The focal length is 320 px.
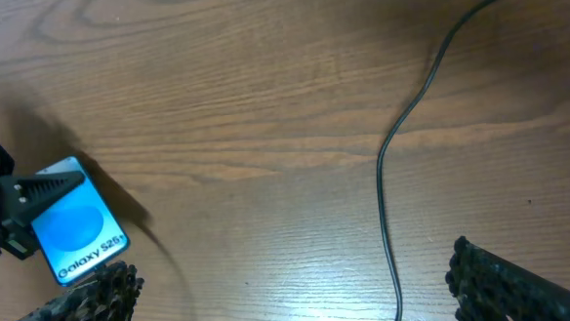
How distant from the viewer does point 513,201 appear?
0.881 feet

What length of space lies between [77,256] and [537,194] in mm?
436

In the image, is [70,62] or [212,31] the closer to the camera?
[212,31]

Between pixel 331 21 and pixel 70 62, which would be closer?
pixel 331 21

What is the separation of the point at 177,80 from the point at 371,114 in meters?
0.225

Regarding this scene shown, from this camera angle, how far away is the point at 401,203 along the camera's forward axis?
0.294 m

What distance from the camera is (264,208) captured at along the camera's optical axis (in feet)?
1.088

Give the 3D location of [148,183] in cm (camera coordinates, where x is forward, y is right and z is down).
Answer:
(37.4, -16.3, 2.8)

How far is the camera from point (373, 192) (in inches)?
11.86

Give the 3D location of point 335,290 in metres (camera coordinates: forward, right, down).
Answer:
(0.307, 0.049, 0.126)

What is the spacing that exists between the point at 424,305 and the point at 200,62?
1.110 feet

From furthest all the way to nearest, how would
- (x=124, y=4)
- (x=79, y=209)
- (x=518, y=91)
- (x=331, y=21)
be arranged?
1. (x=124, y=4)
2. (x=79, y=209)
3. (x=331, y=21)
4. (x=518, y=91)

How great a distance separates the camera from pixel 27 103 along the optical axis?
440 mm

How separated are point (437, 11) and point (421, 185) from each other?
0.161 metres

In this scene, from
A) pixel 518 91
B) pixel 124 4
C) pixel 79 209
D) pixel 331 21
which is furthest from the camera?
pixel 124 4

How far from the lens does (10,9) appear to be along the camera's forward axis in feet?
1.502

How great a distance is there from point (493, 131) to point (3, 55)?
638mm

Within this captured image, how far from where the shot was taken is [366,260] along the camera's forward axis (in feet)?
0.985

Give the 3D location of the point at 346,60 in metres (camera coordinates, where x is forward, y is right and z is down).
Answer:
(0.315, 0.060, -0.100)

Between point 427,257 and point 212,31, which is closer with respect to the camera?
point 427,257

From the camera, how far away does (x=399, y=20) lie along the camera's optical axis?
302 mm

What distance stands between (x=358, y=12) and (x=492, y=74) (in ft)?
0.442

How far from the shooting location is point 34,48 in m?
0.441
